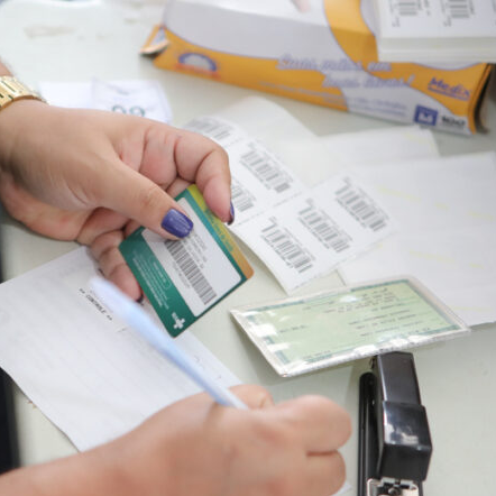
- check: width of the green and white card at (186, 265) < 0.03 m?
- no
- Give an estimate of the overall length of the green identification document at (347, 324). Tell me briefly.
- around 0.102 m
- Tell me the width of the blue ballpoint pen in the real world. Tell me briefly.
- Roughly 0.007 m.
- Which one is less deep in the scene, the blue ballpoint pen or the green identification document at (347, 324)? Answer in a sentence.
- The blue ballpoint pen is nearer the lens.
